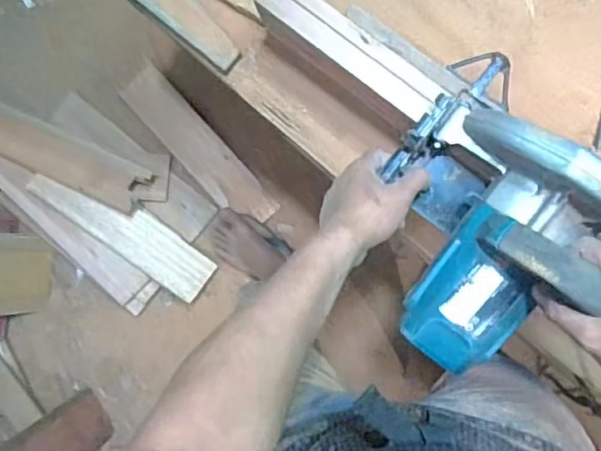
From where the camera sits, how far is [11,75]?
135.1 centimetres

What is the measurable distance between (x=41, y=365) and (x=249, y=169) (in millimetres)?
706

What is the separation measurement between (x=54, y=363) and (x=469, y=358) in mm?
1188

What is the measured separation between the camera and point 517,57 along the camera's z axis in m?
0.694

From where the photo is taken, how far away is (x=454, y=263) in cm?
53.4

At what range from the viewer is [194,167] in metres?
1.321

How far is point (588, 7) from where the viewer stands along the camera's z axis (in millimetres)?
693

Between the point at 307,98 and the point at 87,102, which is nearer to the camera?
the point at 307,98

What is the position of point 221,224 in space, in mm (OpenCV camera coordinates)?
(-182, -3, 1323)

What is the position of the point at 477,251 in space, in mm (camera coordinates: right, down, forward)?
(158, 23, 522)

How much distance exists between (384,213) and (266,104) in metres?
0.277

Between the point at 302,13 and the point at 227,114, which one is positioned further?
the point at 227,114

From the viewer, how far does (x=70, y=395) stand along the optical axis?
4.553ft

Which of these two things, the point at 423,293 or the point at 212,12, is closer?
the point at 423,293

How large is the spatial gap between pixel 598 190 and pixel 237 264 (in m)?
0.950

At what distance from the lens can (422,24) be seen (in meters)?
0.702

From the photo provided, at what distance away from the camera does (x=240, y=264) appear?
1317 mm

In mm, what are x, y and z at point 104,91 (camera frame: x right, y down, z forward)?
(-455, -310, 1310)

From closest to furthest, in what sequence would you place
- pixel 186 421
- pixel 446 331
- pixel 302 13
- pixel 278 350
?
1. pixel 186 421
2. pixel 278 350
3. pixel 446 331
4. pixel 302 13

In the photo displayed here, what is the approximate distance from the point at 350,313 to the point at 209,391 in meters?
0.967

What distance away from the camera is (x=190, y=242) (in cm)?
133.2

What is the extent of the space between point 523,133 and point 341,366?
0.923 metres

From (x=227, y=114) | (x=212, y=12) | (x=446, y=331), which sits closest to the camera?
(x=446, y=331)
